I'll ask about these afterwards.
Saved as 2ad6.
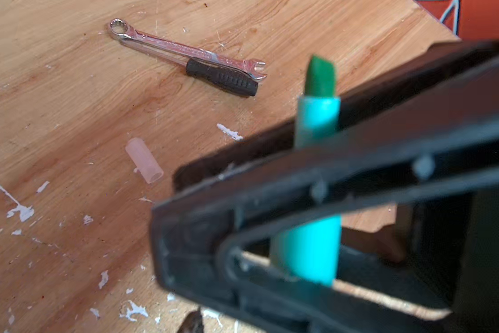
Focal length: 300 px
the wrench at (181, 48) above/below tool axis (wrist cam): Up 37 millimeters.
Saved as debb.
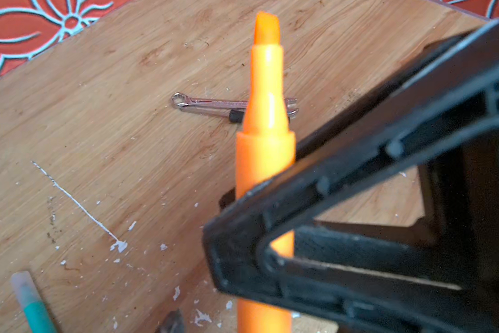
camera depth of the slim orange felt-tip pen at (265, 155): 73 millimeters.
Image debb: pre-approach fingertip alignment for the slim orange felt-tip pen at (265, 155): Right 3 millimeters; up 55 millimeters.
